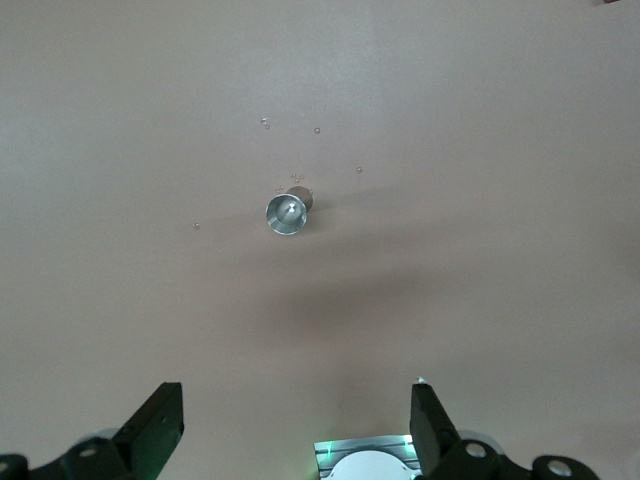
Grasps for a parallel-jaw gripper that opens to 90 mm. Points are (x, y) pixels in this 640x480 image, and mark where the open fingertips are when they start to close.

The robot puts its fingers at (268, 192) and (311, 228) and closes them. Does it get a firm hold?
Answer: Yes

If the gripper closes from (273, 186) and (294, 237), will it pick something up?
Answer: Yes

